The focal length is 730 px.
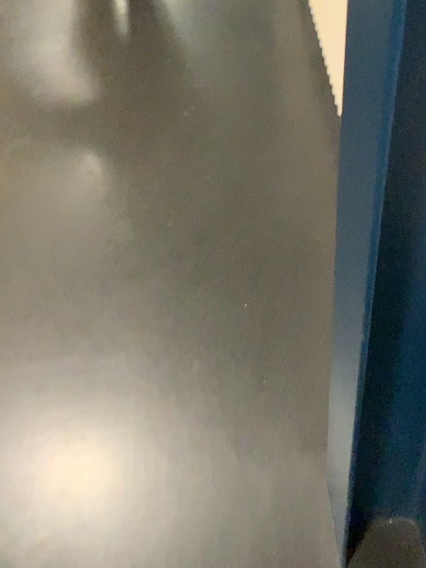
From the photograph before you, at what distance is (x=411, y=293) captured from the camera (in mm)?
795

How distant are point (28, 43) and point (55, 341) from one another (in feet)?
4.22

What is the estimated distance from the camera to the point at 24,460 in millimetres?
1443

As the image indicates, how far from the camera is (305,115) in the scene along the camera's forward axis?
2056mm

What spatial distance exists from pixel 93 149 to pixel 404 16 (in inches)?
61.8

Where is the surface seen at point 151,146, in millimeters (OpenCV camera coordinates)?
(-172, -386, 2017)

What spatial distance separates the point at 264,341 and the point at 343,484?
1.89ft

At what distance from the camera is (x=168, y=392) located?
151 cm

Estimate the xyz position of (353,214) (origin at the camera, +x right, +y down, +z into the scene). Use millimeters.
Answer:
(134, -66, 688)

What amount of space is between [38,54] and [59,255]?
0.95 meters

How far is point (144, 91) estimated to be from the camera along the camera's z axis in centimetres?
219

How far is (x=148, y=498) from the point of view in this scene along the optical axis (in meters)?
1.37

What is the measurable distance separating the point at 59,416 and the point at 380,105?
1.10m

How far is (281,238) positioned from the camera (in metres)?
1.75

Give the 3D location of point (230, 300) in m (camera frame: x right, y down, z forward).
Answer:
(0.04, 0.04, 1.65)

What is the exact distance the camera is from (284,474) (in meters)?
1.37

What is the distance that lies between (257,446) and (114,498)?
28 cm

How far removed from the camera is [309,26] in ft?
7.68
